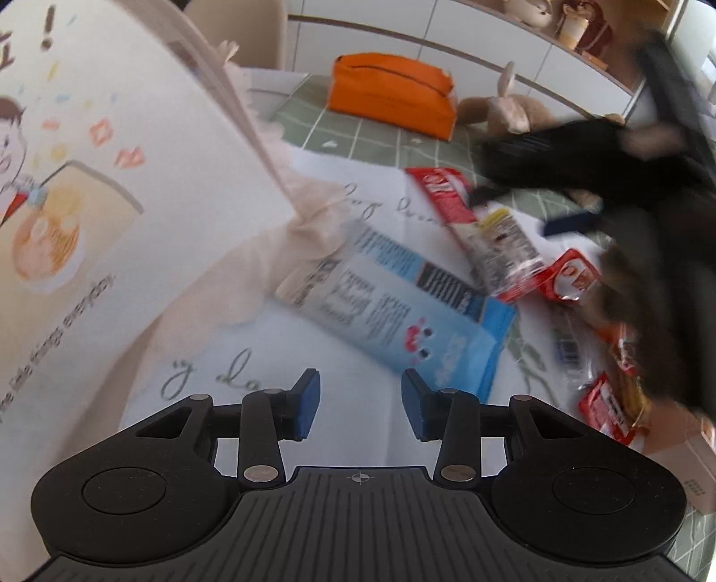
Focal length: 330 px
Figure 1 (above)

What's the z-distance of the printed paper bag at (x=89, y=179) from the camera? approx. 113 mm
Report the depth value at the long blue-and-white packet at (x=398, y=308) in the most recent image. approx. 203 mm
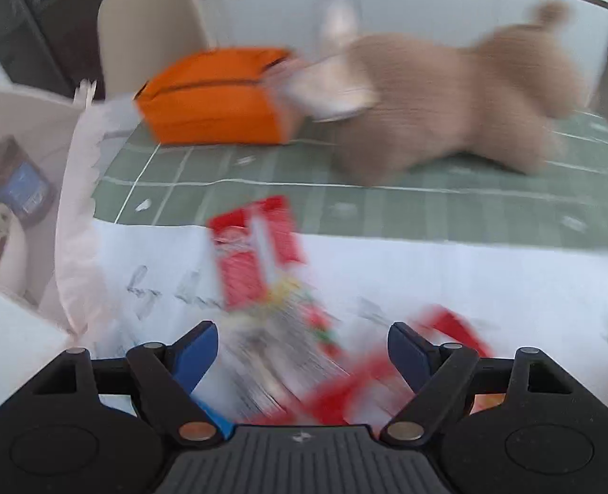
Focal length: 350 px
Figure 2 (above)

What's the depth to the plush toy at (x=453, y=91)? approx. 204 mm
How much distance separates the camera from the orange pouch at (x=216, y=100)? approx. 274 mm
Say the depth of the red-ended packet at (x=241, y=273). approx. 237 mm
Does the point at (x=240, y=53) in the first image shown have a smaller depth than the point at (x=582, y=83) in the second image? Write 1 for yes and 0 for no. 0
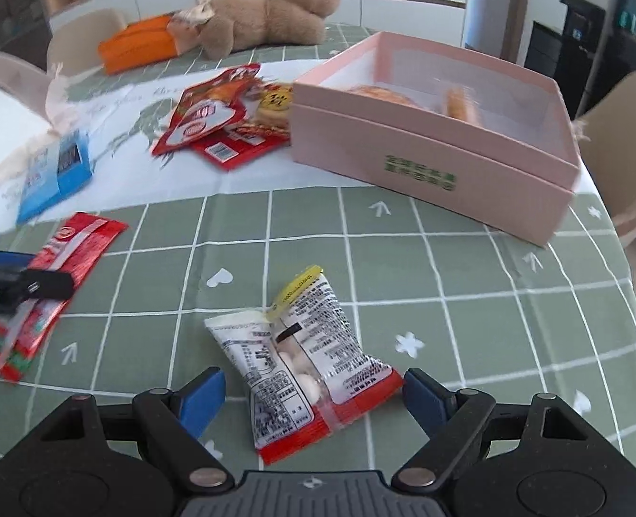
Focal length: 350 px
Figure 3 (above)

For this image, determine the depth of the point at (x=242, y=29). approx. 426 mm
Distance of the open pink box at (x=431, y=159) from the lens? approx. 209 mm
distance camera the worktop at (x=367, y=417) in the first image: approx. 178 mm
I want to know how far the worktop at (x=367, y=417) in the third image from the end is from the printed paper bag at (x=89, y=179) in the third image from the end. approx. 192 mm
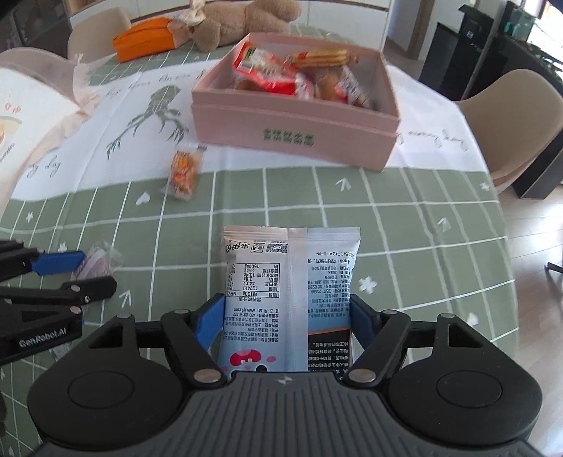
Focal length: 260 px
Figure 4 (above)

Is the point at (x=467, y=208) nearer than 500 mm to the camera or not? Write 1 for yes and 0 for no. 1
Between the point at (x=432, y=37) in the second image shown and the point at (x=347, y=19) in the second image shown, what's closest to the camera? the point at (x=347, y=19) in the second image shown
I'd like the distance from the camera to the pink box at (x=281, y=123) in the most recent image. approx. 222 mm
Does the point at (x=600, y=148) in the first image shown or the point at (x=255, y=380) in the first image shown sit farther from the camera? the point at (x=255, y=380) in the first image shown
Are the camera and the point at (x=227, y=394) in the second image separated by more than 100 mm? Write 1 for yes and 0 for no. 1
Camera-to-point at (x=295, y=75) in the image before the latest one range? approx. 385 mm
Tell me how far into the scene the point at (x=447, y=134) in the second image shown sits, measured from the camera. approx. 217 mm
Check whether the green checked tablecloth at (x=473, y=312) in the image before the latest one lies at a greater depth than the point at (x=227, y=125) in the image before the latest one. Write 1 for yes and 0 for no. 0
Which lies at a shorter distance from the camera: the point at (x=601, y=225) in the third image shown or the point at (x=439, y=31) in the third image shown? the point at (x=601, y=225) in the third image shown
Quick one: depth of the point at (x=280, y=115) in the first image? approx. 331 mm
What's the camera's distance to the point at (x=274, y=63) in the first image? approx. 831 mm
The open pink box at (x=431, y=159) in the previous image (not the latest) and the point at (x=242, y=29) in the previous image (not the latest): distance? approx. 389 mm
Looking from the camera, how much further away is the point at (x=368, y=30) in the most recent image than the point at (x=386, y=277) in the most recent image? approx. 788 mm
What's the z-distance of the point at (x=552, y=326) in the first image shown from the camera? approx. 242 mm
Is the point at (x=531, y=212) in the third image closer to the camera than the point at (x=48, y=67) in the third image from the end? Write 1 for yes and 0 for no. 1
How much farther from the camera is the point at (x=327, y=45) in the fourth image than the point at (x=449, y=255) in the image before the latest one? 93 mm
